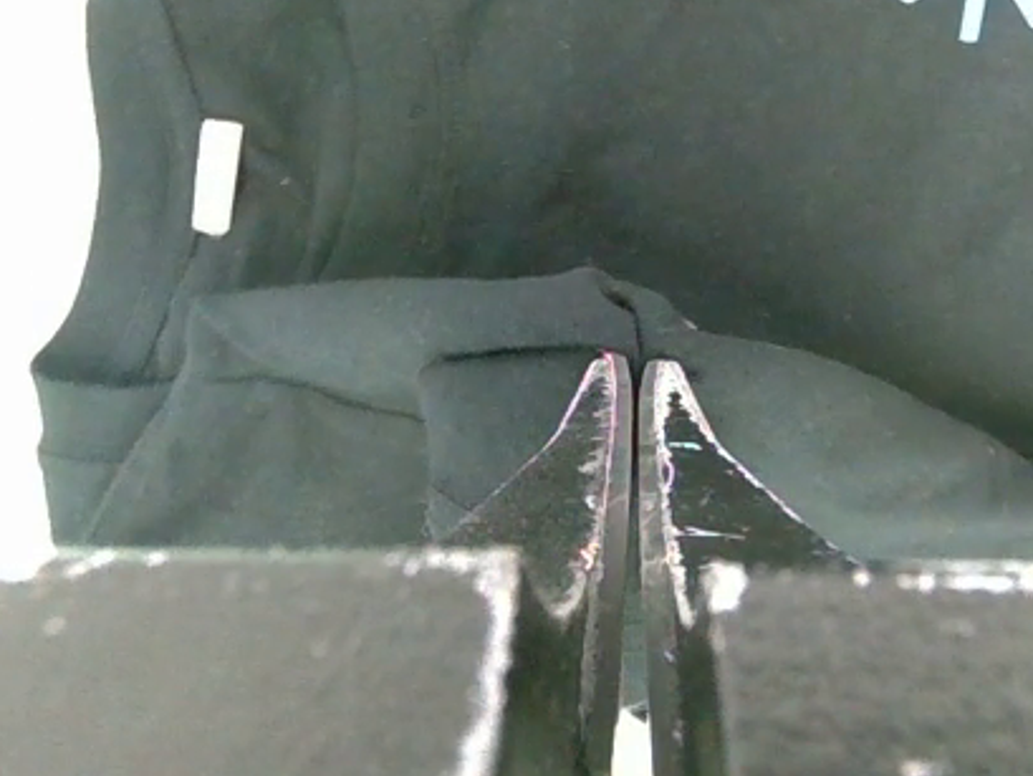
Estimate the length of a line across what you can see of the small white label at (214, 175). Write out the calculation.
Real size ≈ 3.2 cm
Endpoints: (207, 236), (222, 123)
Size in pixels = sqrt((222 - 207)^2 + (236 - 123)^2) = 114 px
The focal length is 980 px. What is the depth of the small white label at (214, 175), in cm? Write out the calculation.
Depth = focal length * real size / size in pixels = 980 * 3.2 / 114 = 27.5 cm
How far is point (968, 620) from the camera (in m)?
0.032
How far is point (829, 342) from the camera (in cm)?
27.2
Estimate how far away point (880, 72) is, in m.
0.265
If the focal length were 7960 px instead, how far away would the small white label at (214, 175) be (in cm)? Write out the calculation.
Depth = focal length * real size / size in pixels = 7960 * 3.2 / 114 = 223.4 cm
